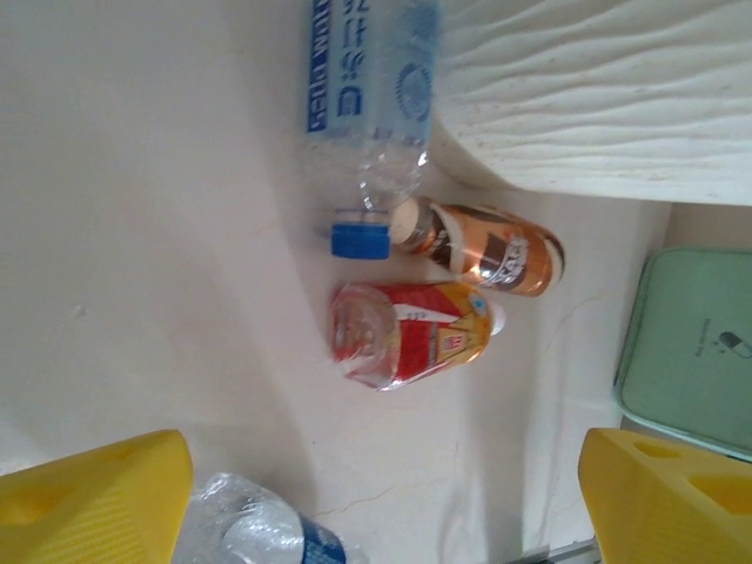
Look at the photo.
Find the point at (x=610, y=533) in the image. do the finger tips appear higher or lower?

higher

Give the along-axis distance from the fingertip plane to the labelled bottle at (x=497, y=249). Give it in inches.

8.5in

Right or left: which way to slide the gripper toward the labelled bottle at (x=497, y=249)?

right

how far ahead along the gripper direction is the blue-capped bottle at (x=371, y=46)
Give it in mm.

170mm

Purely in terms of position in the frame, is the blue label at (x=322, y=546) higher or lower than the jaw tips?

lower

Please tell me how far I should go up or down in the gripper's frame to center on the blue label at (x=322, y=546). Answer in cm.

15.2cm down

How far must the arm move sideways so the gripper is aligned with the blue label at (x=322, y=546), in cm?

3.0cm left

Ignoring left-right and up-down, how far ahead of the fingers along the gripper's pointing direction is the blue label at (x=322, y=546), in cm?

8.3cm

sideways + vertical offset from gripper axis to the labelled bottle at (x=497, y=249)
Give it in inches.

3.0in right and 1.7in down

